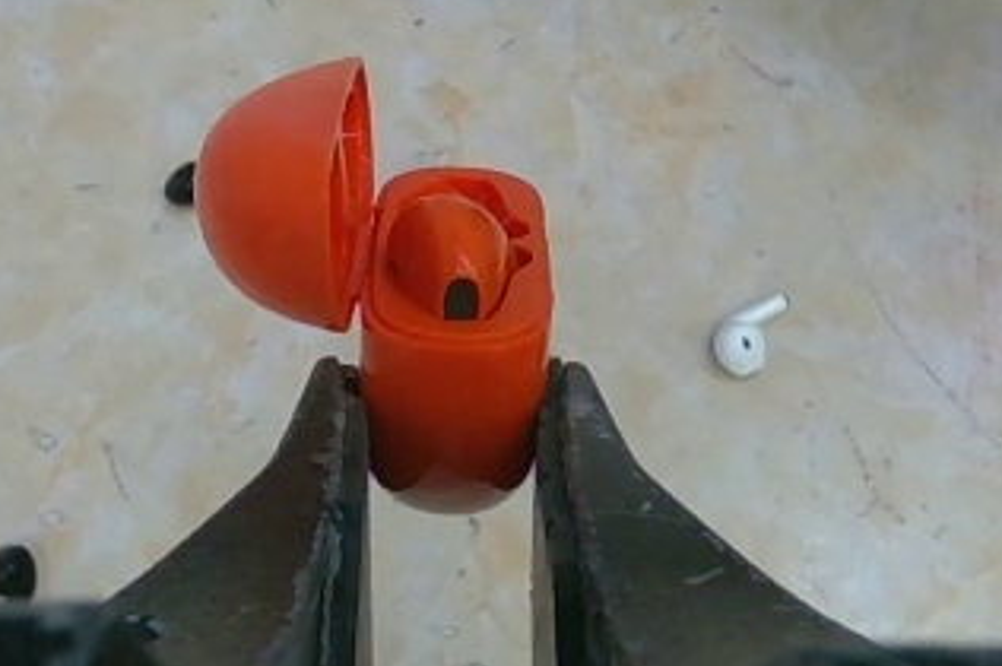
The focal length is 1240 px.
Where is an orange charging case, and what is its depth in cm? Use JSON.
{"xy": [439, 258], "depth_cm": 12.5}
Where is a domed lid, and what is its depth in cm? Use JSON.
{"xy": [286, 169], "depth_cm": 12.2}
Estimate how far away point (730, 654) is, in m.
0.072
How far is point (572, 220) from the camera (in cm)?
41.1
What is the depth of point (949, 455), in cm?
36.7
